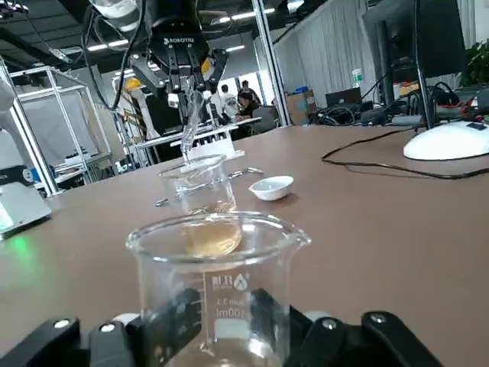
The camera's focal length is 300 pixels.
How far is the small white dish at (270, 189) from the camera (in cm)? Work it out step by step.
Physical size: about 5.7 cm
Endpoints: (254, 193), (292, 184)
Size in pixels = sqrt((292 - 254)^2 + (193 - 184)^2) = 39 px
Distance from the camera = focal length * physical size / size in pixels = 300 * 5.7 / 39 = 43.8 cm
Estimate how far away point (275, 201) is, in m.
0.45
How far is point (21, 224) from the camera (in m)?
0.70
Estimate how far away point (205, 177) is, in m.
0.32
